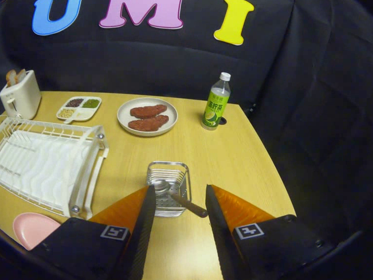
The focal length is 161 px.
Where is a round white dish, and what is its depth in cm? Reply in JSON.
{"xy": [147, 116], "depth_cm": 51.1}
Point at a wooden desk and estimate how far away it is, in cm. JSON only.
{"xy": [227, 157], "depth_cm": 43.8}
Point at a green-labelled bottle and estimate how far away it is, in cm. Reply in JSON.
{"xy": [217, 101], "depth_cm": 46.0}
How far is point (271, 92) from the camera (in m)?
0.81
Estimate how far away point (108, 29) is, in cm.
49.5
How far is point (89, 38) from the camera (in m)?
0.50
